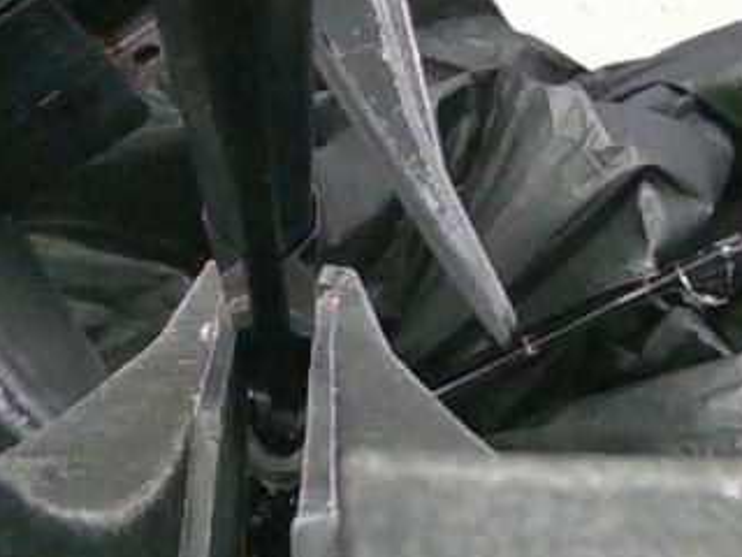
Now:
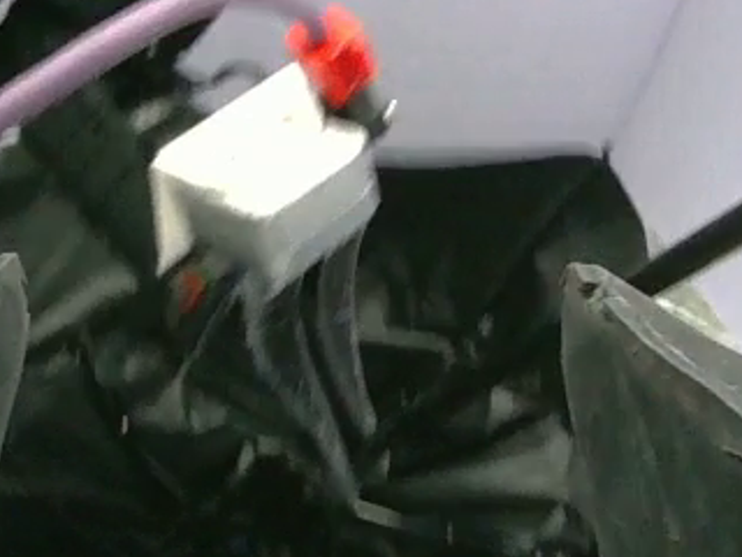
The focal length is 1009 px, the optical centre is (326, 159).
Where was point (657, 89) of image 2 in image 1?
out of view
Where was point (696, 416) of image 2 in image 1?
on the gripper
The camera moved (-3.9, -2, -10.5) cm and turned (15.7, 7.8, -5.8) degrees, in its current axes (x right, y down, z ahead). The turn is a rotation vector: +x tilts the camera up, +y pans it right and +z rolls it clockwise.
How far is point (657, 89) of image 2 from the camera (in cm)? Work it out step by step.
In image 1: out of view, so can't triangulate
Depth ≈ 95.1 cm
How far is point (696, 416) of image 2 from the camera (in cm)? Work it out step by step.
In image 1: it moves with the camera, so can't triangulate
Depth ≈ 9.4 cm
